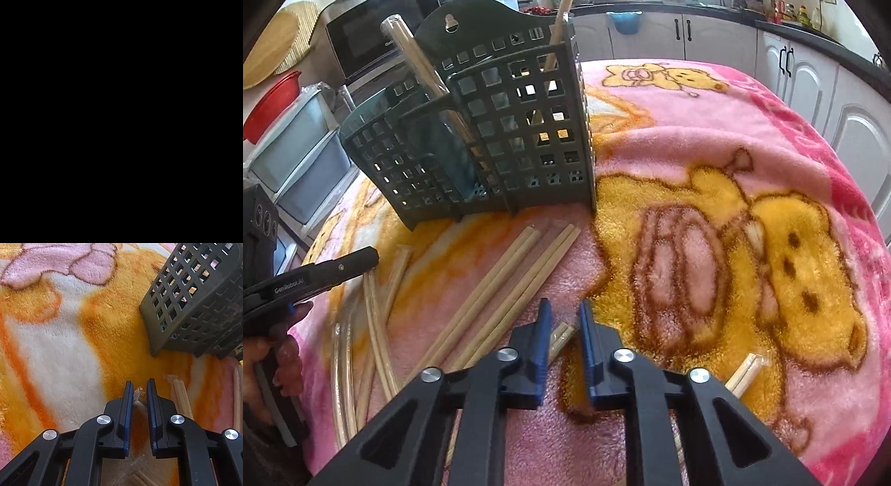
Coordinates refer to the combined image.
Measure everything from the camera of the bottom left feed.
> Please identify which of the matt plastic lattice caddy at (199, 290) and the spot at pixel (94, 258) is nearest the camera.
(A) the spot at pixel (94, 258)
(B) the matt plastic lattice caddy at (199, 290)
(B) the matt plastic lattice caddy at (199, 290)
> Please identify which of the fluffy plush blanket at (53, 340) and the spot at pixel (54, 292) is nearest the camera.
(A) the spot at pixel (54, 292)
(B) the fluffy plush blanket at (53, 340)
(B) the fluffy plush blanket at (53, 340)
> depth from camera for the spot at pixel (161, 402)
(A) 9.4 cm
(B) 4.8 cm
(A) 9.4 cm
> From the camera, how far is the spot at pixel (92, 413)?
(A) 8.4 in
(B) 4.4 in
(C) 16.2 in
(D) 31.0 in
(B) 4.4 in
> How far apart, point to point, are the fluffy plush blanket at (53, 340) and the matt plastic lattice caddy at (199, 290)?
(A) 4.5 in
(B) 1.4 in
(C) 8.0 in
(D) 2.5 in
(A) 4.5 in
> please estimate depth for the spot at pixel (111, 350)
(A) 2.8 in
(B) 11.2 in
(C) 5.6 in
(C) 5.6 in
